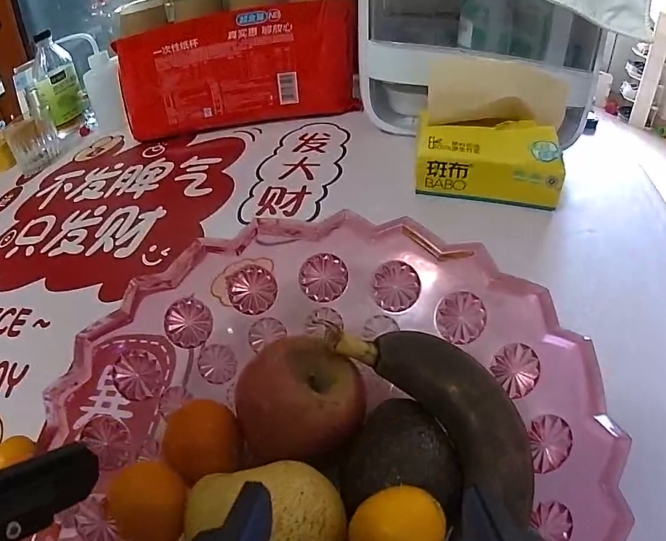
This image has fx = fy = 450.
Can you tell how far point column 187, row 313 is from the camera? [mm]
Point column 187, row 313 sits about 248 millimetres away.
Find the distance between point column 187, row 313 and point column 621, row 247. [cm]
About 36.0 centimetres apart.
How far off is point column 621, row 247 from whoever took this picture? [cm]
Roughly 34.4 centimetres.
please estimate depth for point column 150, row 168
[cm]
Estimated at 48.8 centimetres.
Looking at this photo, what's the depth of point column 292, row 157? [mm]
466 millimetres or so.
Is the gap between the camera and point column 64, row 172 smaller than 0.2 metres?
nope
